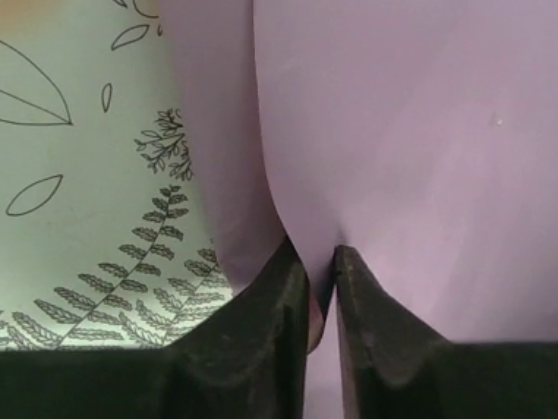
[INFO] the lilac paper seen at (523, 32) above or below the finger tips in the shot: Above
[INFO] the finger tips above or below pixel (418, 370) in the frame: Above
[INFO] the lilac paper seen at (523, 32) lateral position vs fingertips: Right by 5.6 cm
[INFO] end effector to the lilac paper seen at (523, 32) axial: 5.2 cm
